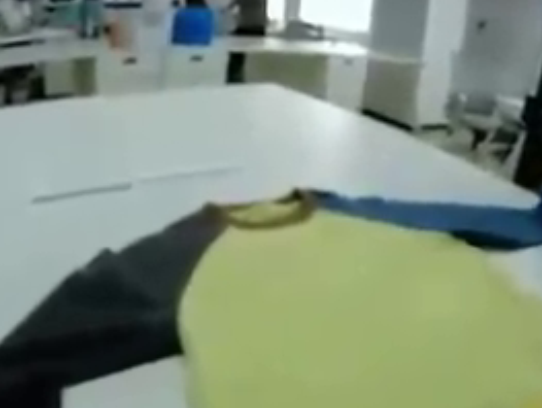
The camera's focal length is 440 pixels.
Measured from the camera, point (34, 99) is 4206 mm away.
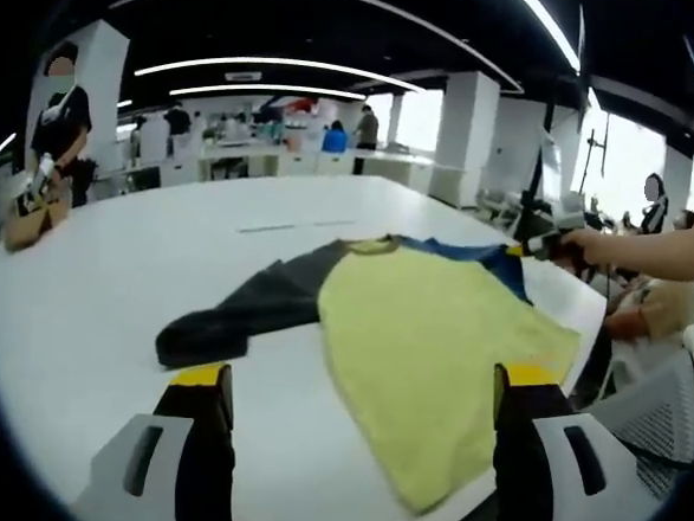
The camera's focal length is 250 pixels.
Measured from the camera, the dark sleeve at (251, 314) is 271 mm away.
